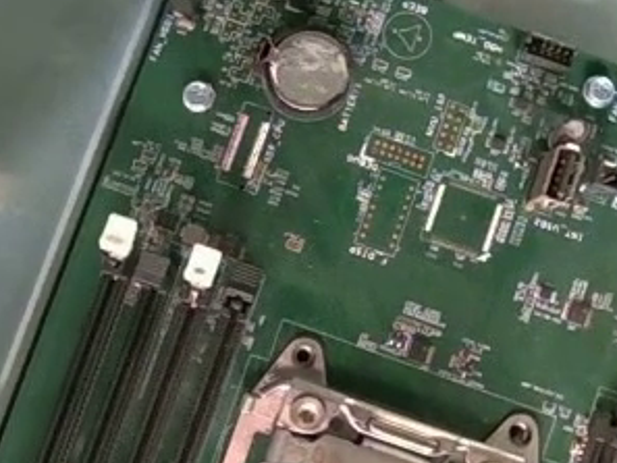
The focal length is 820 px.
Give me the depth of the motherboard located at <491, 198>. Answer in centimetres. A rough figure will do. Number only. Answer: 21
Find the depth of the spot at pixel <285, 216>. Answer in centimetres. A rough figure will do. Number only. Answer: 20
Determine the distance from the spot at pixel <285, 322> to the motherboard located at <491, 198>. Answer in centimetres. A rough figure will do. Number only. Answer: 6
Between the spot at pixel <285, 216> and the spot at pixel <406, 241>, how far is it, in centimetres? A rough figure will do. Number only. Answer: 3
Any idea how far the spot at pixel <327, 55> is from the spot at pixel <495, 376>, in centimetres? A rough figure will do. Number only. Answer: 9
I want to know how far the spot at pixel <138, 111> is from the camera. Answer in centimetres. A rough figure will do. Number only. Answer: 21
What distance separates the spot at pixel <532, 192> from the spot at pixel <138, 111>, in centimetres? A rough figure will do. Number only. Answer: 10
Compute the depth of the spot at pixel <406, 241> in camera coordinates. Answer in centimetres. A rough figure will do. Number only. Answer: 21
